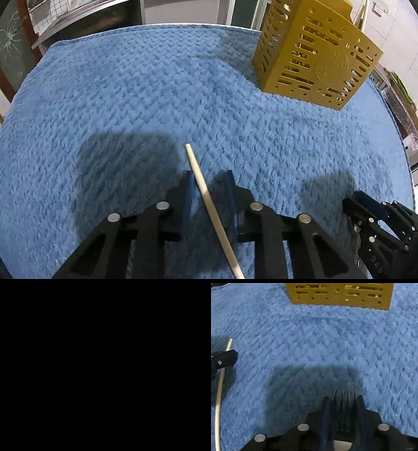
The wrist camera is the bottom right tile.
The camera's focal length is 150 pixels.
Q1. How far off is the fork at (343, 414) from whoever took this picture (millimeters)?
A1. 116

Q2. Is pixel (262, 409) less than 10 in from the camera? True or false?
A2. True

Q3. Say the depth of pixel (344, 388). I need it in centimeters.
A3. 13.1

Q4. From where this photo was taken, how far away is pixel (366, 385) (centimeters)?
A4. 12.8

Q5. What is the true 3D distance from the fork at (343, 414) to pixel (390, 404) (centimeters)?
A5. 4.4

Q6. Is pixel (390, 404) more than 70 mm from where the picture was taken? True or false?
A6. True

